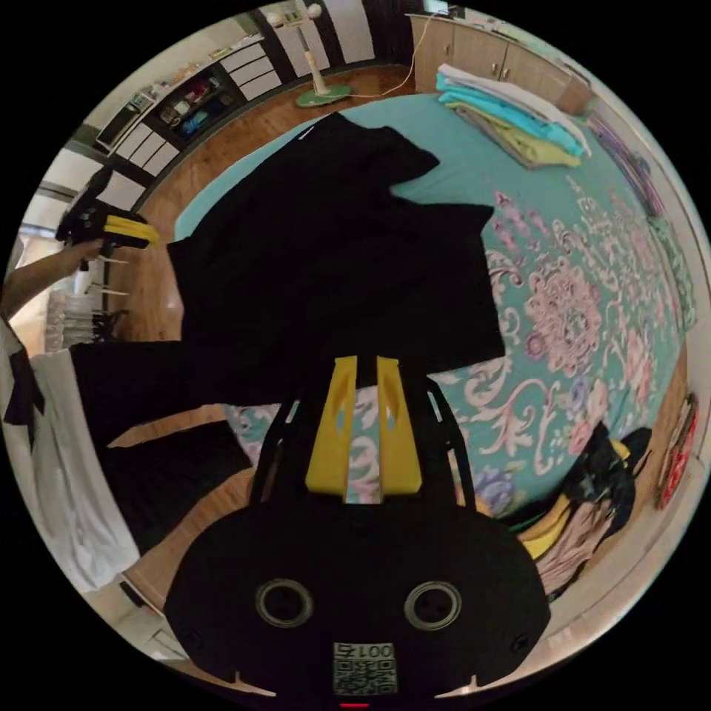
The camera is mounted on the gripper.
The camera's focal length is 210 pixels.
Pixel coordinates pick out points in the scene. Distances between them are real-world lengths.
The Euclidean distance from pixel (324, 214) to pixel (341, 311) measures 187 mm.
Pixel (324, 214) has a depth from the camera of 313 mm.
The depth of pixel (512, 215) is 289 mm.
